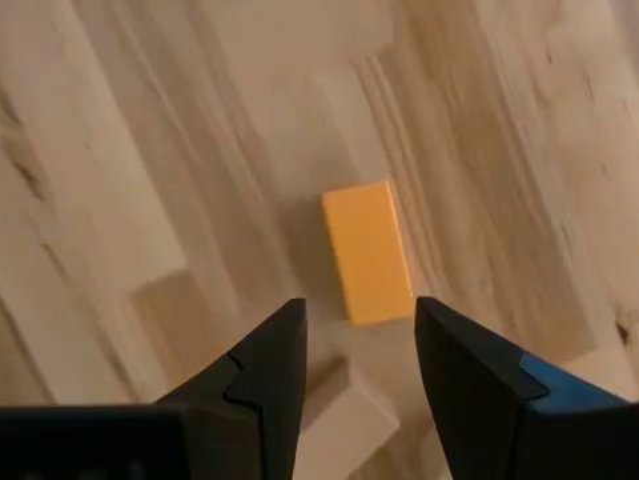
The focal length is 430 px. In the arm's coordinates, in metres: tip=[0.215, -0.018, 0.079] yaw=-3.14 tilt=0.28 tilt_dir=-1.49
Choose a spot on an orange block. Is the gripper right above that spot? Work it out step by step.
Orange block: pixel (360, 206)
Going straight down, the gripper lands at: (352, 270)
Error right in the image ≈ 0.003 m
Error up in the image ≈ 0.028 m
Image right, in the arm's axes = (cos(yaw), sin(yaw)) = (cos(-3.14), sin(-3.14)) = (-1.000, -0.002)
Image up, in the arm's axes = (-sin(yaw), cos(yaw)) = (0.002, -1.000)
Move = error right × image right + error up × image up = 0.003 × (-1.000, -0.002) + 0.028 × (0.002, -1.000) = (-0.003, -0.028) m
New position = tip + move = (0.215, -0.018) + (-0.003, -0.028) = (0.212, -0.046) m
Length of the move = √((-0.003)² + (-0.028)²) = 0.028 m
Lined up (within 0.02 m)? 0.028 ≥ 0.02, so no
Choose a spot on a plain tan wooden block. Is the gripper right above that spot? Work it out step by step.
Plain tan wooden block: pixel (350, 422)
Going straight down, the gripper lands at: (352, 270)
Error right in the image ≈ 0.000 m
Error up in the image ≈ -0.063 m
Image right, in the arm's axes = (cos(yaw), sin(yaw)) = (cos(-3.14), sin(-3.14)) = (-1.000, -0.002)
Image up, in the arm's axes = (-sin(yaw), cos(yaw)) = (0.002, -1.000)
Move = error right × image right + error up × image up = 0.000 × (-1.000, -0.002) + (-0.063) × (0.002, -1.000) = (0.000, 0.063) m
New position = tip + move = (0.215, -0.018) + (0.000, 0.063) = (0.215, 0.045) m
Length of the move = √(0.000² + 0.063²) = 0.063 m
Lined up (within 0.02 m)? 0.063 ≥ 0.02, so no
